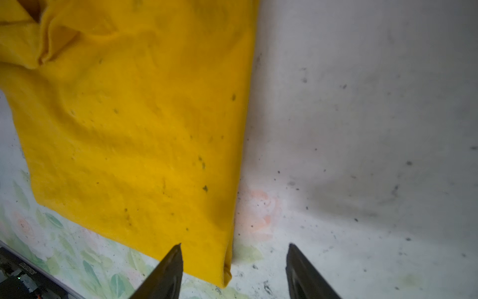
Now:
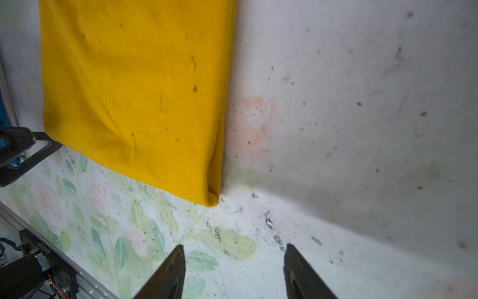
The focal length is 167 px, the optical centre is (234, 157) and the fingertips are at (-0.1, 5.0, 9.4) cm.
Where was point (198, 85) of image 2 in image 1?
[208, 186]
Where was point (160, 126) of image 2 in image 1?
[164, 208]
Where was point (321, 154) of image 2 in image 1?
[318, 249]
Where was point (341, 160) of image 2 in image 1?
[335, 257]
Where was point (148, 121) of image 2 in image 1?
[148, 200]
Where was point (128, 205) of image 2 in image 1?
[125, 250]
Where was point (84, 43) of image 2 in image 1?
[73, 121]
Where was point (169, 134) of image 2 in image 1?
[176, 220]
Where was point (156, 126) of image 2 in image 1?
[159, 208]
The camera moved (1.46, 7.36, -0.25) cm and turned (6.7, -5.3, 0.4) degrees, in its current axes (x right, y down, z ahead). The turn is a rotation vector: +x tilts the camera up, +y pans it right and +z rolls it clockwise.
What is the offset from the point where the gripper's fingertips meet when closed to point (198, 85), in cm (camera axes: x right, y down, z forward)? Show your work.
In image 1: (208, 186)
Lens distortion: small
With the camera's turn undone = (208, 186) rotated by (-6.7, 5.3, -0.4) degrees = (223, 206)
Disparity in y = 206 - 85 = 121 px
Pixels from centre = 206 - 157 = 49 px
Depth = (focal length × move down - pixels from centre × move ahead) / disparity = (167 × 7.36 - 49 × (-0.25)) / 121 = (1229.12 - (-12.25)) / 121 = 1241.37 / 121 = 10.3 cm
Right of the camera ≈ -2.2 cm
Down from the camera ≈ -4.1 cm
Offset = (right, down, depth) - fingertips = (-2.2, -4.1, 10.3) - (-0.1, 5.0, 9.4) = (-2.1, -9.1, 0.9) cm
Between the fingers? no
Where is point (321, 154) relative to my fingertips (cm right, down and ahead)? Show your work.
In image 1: (318, 249)
Lens distortion: small
With the camera's turn undone = (318, 249) rotated by (-6.7, 5.3, -0.4) degrees = (347, 282)
Disparity in y = 282 - 154 = 128 px
Pixels from centre = 282 - 157 = 125 px
Depth = (focal length × move down - pixels from centre × move ahead) / disparity = (167 × 7.36 - 125 × (-0.25)) / 128 = (1229.12 - (-31.25)) / 128 = 1260.37 / 128 = 9.8 cm
Right of the camera = (x - centre x) × depth / focal length = (321 - 234) × 9.8 / 167 = 5.1 cm
Down from the camera = (y - centre y) × depth / focal length = (154 - 157) × 9.8 / 167 = -0.2 cm
Offset = (right, down, depth) - fingertips = (5.1, -0.2, 9.8) - (-0.1, 5.0, 9.4) = (5.2, -5.2, 0.4) cm
Between the fingers? no
